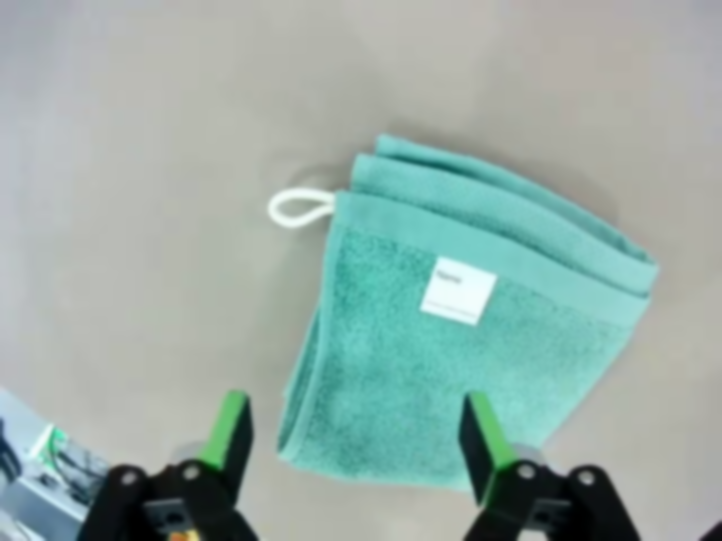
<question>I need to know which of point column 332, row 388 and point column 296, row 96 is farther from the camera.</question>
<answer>point column 332, row 388</answer>
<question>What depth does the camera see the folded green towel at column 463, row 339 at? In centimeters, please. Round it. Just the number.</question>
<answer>20</answer>
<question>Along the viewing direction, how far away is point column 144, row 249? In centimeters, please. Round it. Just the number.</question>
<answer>22</answer>
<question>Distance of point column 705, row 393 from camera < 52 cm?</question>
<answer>Yes.</answer>
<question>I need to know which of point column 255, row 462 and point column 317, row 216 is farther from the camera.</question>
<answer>point column 255, row 462</answer>
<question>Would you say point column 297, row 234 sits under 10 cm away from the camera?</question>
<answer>No.</answer>
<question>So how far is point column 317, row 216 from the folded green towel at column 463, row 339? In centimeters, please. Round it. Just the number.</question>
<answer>10</answer>
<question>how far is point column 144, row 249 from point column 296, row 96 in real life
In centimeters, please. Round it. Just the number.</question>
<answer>13</answer>
